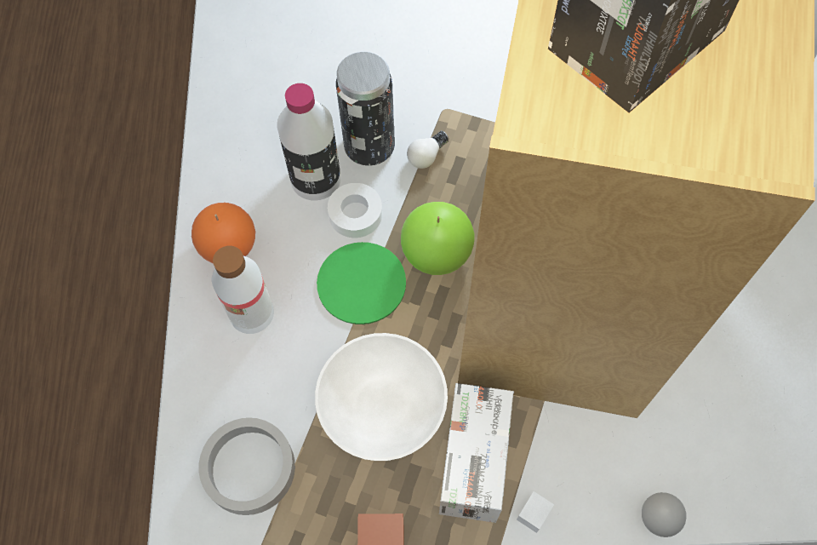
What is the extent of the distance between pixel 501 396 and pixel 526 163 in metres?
0.380

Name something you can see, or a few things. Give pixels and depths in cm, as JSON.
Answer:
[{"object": "bowl", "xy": [380, 397], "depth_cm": 93.6}]

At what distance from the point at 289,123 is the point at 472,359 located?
316 millimetres

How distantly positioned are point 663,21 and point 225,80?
762 millimetres

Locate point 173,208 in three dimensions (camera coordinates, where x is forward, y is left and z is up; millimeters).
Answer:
(1975, 531, 145)

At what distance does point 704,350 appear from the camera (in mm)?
961

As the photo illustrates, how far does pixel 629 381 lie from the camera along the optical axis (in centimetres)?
83.5

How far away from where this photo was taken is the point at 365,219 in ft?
3.324

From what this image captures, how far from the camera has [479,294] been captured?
2.380 ft

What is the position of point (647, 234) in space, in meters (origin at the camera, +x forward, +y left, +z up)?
(0.586, -0.160, 0.025)

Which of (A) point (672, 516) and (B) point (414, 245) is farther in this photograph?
(B) point (414, 245)

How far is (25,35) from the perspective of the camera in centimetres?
219.2

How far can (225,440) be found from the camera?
915mm

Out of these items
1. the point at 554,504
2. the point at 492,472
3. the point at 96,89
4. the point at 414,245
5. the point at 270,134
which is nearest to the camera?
the point at 492,472

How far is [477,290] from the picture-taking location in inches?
28.35

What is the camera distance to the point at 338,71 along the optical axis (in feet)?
3.110

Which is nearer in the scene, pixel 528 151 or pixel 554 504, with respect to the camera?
pixel 528 151

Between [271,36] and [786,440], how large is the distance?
79.2 centimetres
